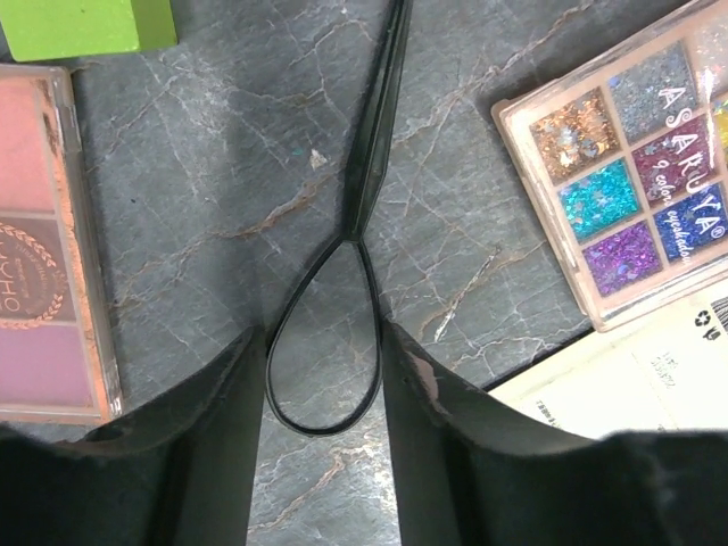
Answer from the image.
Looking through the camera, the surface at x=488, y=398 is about 9.3 centimeters away.
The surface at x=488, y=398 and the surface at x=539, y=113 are 6.6 centimeters apart.
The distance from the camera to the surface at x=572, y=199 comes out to 13.0 centimeters.
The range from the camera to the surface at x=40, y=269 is 12.5 centimeters.
